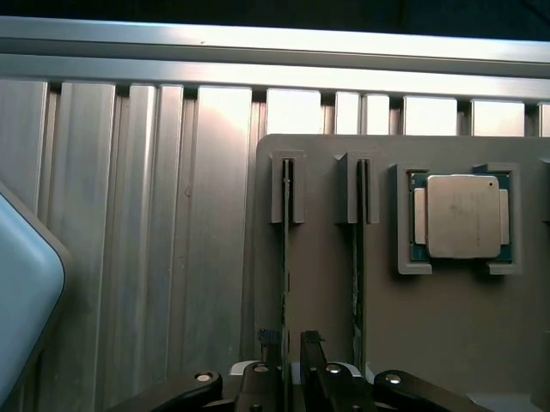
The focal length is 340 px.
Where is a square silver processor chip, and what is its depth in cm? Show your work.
Location: (462, 202)
Opposite edges: (463, 175), (463, 258)
Apparent size = 258 - 175 = 83 px
Actual size ≈ 4.2 cm
Distance from the camera = focal length · actual size / apparent size = 340 · 4.2 / 83 = 17.2 cm
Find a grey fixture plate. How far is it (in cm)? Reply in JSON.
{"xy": [462, 328], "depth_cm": 18.2}
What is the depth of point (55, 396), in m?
0.186
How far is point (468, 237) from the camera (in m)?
0.170
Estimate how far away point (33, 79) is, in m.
0.195
